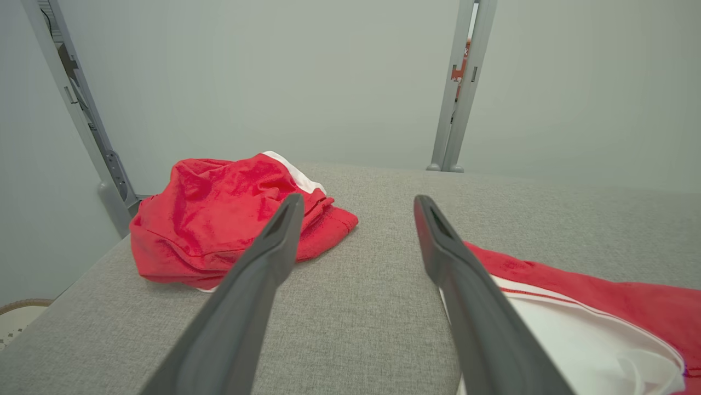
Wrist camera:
What's the depth to the surface at (327, 284), in centimeters? Tell me briefly.

23 cm or so.

What's the depth to the surface at (99, 339), in centimeters? Tell me briefly.

19 cm or so.

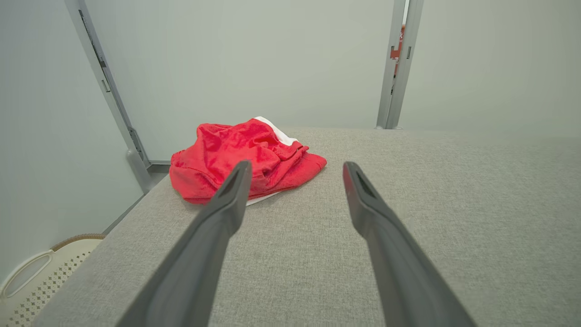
What's the depth to the surface at (109, 151), in centimeters? Tell me briefly.

62 cm or so.

What's the depth to the surface at (370, 311), in centimeters? Tell me briefly.

18 cm or so.

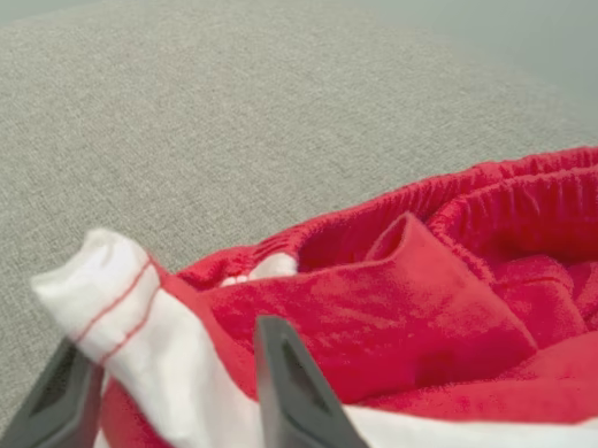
What's the depth to the surface at (439, 23), in centimeters? Tell me briefly.

77 cm or so.

What's the depth to the surface at (12, 143), in centimeters? Tell me briefly.

26 cm or so.

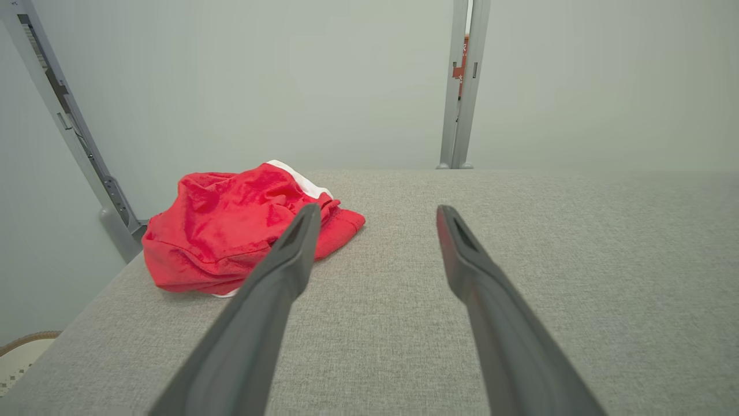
What's the depth to the surface at (678, 325), in centimeters? Tell me briefly.

20 cm or so.

What's the depth to the surface at (497, 164), in centimeters? Tell me briefly.

78 cm or so.

